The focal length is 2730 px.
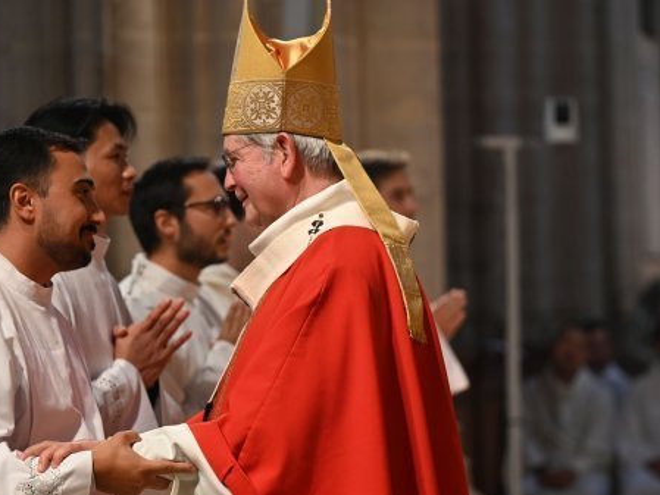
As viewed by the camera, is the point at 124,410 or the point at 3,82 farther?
the point at 3,82

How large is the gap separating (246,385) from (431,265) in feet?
22.3

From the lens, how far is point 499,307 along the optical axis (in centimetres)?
1965

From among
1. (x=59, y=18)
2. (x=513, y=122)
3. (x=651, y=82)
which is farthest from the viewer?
(x=651, y=82)

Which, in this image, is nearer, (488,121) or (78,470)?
(78,470)

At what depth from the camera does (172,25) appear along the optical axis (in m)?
11.9

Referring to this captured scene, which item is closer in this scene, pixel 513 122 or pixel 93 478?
pixel 93 478

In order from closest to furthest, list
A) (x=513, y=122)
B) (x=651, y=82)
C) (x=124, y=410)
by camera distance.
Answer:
1. (x=124, y=410)
2. (x=513, y=122)
3. (x=651, y=82)

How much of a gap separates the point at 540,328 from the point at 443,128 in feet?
5.37

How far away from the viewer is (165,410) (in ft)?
25.9

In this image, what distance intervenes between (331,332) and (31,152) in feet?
3.13

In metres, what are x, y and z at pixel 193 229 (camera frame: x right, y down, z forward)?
(-0.44, -0.06, 8.85)

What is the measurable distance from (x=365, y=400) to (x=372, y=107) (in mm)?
6707

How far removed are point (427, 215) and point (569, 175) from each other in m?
7.70

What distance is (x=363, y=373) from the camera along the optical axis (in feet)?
19.3

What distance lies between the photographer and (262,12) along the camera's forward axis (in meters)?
11.7

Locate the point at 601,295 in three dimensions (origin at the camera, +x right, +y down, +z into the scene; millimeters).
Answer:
(2032, 363, 20455)

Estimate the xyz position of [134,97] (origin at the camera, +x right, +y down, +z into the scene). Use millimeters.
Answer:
(-828, -635, 11572)

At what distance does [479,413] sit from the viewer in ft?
55.5

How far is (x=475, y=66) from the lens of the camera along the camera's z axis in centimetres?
2025

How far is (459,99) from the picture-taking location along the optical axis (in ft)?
66.2

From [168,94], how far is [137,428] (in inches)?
182

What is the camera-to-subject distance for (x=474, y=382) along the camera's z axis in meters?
17.1
